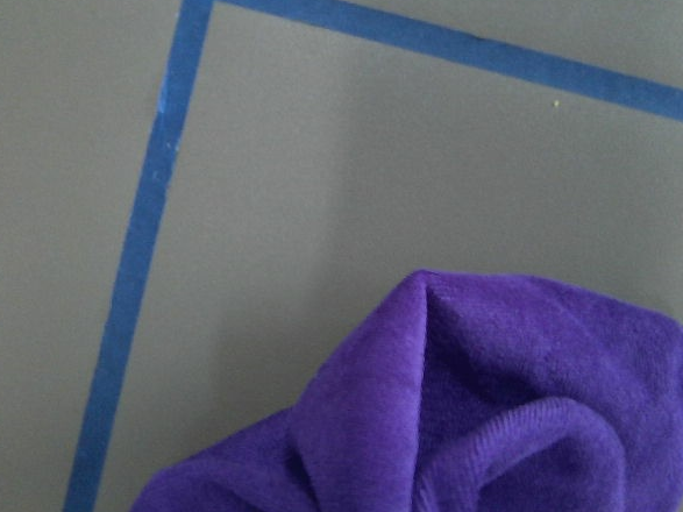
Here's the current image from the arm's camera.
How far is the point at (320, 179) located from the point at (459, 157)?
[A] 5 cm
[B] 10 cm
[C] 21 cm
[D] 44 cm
A
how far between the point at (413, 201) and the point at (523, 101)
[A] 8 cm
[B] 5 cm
B
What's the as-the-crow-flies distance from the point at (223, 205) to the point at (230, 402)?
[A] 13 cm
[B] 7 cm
B
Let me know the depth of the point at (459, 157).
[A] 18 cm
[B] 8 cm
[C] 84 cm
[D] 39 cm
A
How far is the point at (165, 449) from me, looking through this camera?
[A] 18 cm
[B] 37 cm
A
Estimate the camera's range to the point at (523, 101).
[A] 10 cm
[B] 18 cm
B
